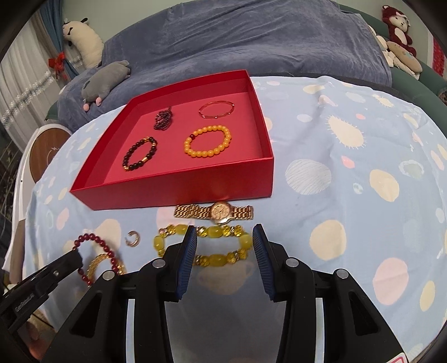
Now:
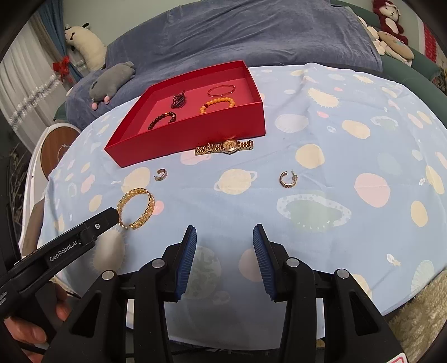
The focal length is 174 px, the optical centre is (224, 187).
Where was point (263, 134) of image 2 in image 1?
[268, 195]
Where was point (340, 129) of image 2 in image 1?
[368, 188]
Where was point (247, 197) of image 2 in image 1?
[239, 299]
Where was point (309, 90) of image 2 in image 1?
[329, 120]
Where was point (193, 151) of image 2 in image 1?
[172, 211]
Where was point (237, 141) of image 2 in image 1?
[232, 206]
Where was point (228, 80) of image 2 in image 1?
[226, 94]
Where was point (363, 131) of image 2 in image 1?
[391, 188]
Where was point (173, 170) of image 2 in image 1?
[147, 235]
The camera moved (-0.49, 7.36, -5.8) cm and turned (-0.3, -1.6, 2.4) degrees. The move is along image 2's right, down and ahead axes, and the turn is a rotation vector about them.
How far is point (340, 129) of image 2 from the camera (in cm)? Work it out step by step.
Match in image 1: (368, 188)
Lens distortion: too large to triangulate
Estimated depth ≈ 19.1 cm
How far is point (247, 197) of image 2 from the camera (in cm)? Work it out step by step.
Match in image 1: (239, 299)
Lens distortion: too large to triangulate
Estimated depth ≈ 16.9 cm
